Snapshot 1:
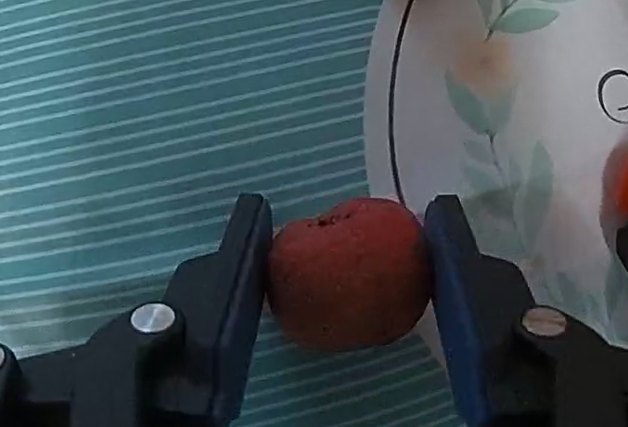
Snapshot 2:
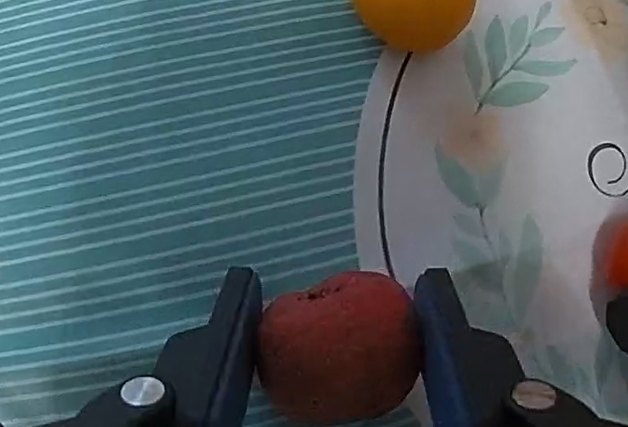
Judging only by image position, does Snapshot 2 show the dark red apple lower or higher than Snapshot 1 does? lower
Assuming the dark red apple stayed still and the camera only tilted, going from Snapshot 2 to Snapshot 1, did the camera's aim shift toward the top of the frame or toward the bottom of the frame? toward the bottom of the frame
